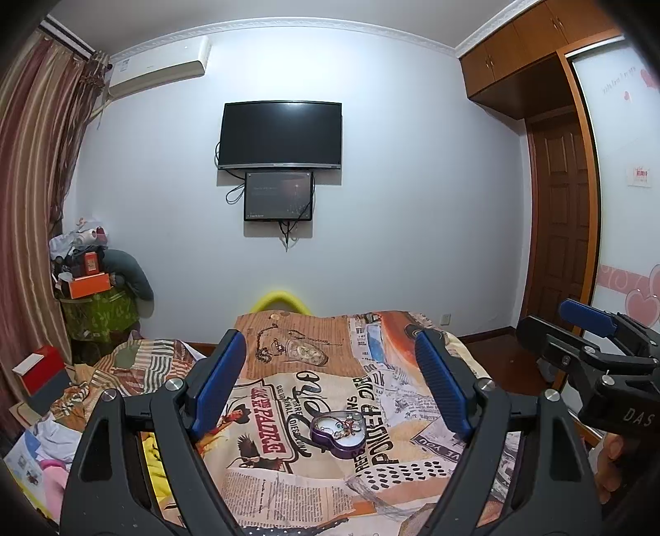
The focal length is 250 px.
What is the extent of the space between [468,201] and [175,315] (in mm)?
2258

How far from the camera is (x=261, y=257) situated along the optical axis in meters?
1.51

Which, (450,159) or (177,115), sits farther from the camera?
(450,159)

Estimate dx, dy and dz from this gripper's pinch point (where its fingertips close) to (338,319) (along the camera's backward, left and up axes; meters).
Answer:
(-0.842, -0.031, -0.175)

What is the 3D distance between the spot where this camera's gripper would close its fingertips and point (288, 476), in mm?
311

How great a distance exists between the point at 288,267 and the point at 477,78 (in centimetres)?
204.7

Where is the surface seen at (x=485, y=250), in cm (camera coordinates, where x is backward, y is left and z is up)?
(-176.3, -123.5, 11.9)

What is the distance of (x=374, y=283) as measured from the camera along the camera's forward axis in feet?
5.43

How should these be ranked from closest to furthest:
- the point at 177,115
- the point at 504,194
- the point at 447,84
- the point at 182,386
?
the point at 182,386, the point at 177,115, the point at 447,84, the point at 504,194

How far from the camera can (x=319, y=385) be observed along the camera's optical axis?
542mm

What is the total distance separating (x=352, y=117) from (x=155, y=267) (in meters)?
1.64

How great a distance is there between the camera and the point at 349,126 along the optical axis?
1.45 meters

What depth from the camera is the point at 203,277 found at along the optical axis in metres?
1.47

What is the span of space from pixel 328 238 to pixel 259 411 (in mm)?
1232

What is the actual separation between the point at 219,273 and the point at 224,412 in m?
1.21

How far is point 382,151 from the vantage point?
1.51 metres

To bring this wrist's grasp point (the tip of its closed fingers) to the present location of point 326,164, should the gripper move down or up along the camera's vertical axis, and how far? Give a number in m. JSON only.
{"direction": "up", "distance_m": 0.626}

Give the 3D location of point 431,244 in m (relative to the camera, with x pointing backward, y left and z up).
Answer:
(-1.673, -0.699, 0.147)

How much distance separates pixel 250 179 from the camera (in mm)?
1352

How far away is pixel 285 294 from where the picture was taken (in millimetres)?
1546

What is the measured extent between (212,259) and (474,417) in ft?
5.28

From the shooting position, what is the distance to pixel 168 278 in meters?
1.43

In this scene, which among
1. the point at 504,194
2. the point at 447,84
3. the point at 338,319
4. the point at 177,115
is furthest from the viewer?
the point at 504,194

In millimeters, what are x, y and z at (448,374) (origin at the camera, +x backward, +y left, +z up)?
(-85, -46, -43)

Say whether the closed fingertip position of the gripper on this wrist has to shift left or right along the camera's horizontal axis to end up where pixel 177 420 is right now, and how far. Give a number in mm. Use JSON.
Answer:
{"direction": "left", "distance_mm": 47}

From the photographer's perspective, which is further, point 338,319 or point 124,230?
point 124,230
